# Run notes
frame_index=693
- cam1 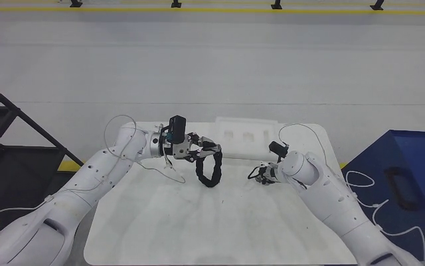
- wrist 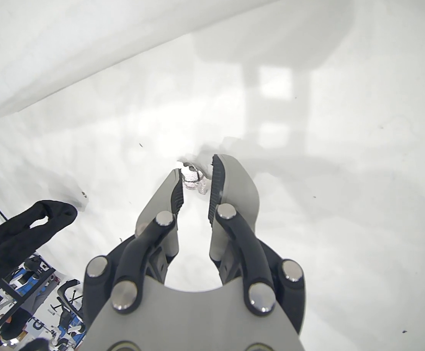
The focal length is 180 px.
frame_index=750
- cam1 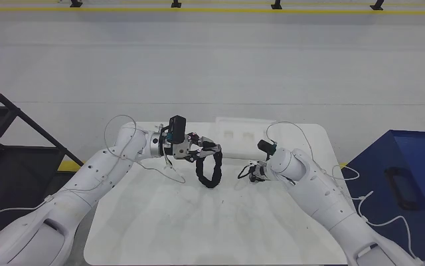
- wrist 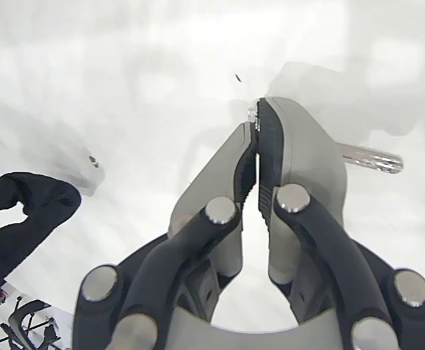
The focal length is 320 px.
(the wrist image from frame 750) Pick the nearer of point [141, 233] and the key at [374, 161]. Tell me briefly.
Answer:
The key at [374, 161], by the look of it.
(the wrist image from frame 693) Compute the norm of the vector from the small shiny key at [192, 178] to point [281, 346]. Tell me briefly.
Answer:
Roughly 100 mm in a straight line.
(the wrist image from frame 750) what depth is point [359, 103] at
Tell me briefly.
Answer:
Looks like 105 mm.
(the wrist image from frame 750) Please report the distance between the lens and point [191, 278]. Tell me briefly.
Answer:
Roughly 80 mm.
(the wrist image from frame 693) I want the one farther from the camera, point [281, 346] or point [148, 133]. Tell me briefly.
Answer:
My answer is point [148, 133].
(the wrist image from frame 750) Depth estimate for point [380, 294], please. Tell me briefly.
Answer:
66 mm or so.
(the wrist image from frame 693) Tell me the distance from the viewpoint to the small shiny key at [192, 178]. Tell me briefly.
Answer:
Approximately 132 mm.
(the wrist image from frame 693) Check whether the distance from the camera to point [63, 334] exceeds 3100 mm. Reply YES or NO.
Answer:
YES.
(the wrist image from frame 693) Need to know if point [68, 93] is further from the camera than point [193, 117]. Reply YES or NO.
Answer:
YES.
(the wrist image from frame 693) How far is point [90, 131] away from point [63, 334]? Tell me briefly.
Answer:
Roughly 6404 mm in a straight line.
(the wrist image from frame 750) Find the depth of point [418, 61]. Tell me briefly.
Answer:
About 86 mm.
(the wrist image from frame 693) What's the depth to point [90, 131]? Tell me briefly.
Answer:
152 mm or so.
